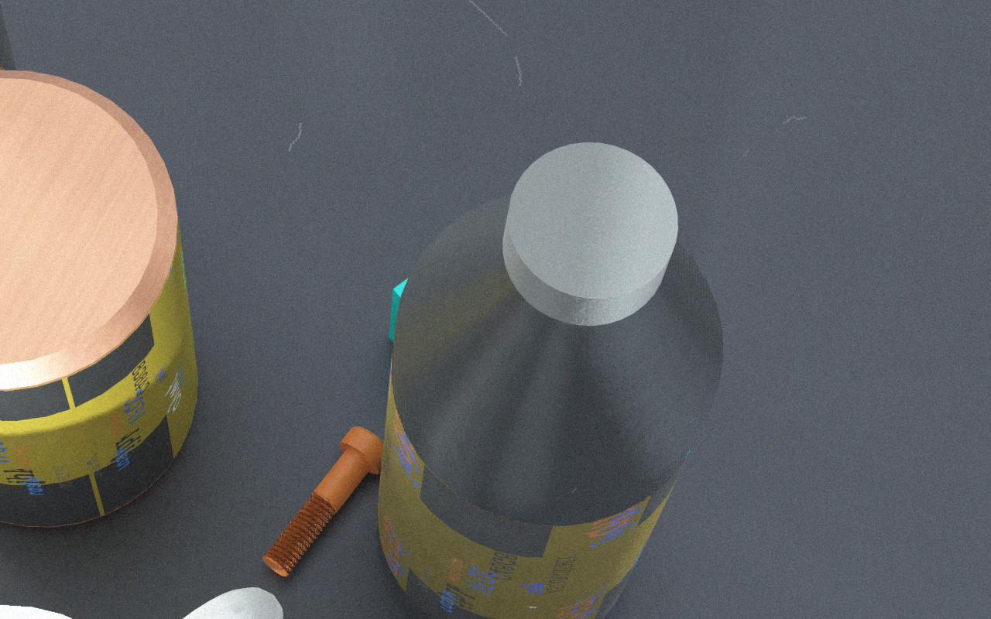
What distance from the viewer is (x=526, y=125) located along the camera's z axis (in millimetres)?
641

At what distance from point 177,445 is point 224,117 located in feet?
0.32

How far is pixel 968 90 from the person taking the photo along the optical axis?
25.80 inches

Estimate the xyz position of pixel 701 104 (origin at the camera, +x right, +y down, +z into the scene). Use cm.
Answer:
(5.6, -5.6, 64.8)

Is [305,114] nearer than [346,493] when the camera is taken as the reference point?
No

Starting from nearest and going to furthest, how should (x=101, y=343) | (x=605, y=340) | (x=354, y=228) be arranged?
(x=605, y=340) → (x=101, y=343) → (x=354, y=228)

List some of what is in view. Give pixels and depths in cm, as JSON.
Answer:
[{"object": "bolt", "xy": [327, 498], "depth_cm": 58.9}]

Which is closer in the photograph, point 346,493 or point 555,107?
point 346,493

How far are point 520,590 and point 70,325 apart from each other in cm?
11.5

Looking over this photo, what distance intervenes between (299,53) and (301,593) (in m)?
0.15

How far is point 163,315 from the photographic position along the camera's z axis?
0.52 meters

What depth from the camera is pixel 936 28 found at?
662mm

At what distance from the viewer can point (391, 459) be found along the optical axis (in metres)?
0.52

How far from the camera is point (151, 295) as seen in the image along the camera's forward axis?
50.1cm

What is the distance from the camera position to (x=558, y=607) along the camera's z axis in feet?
1.78

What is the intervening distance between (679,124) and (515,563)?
0.18m

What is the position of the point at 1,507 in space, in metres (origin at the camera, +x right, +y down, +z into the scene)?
(-0.119, 0.048, 0.574)

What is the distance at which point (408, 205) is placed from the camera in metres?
0.63
